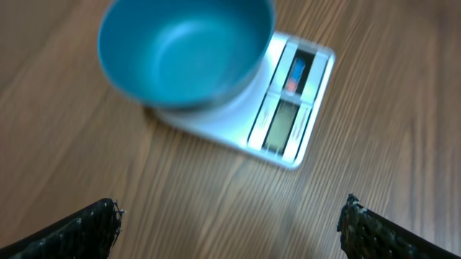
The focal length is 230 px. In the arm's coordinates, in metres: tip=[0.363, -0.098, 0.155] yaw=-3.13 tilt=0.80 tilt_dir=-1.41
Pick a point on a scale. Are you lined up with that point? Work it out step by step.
Scale: at (261, 124)
Going straight down, the gripper lands at: (252, 211)
Gap right in the picture: about 0.013 m
Gap up in the picture: about 0.090 m
Picture right, in the arm's axes = (cos(yaw), sin(yaw)) = (cos(-3.13), sin(-3.13)) = (-1.000, -0.012)
Picture up, in the arm's axes = (-sin(yaw), cos(yaw)) = (0.012, -1.000)
Move = gap right * picture right + gap up * picture up = 0.013 * (-1.000, -0.012) + 0.090 * (0.012, -1.000) = (-0.012, -0.090) m
New position = tip + move = (0.363, -0.098) + (-0.012, -0.090) = (0.351, -0.188) m
Distance to move = sqrt((-0.012)^2 + (-0.090)^2) = 0.091 m
Lined up (within 0.02 m)? 0.091 >= 0.02, so no
